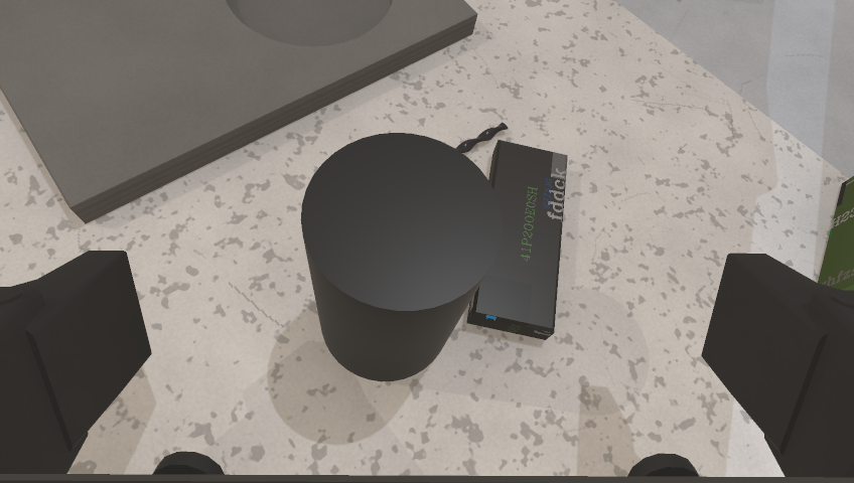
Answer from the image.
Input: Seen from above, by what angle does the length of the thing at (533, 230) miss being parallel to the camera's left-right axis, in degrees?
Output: Approximately 80°
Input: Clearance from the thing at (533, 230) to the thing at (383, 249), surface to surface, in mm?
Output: Approximately 4 mm
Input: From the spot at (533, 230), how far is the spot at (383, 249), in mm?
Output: Approximately 68 mm
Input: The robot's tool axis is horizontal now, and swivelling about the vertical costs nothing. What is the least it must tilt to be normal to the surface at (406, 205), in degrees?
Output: Approximately 90°
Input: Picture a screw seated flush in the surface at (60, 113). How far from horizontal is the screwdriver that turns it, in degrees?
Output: Approximately 90°
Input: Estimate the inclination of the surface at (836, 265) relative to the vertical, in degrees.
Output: Approximately 0°
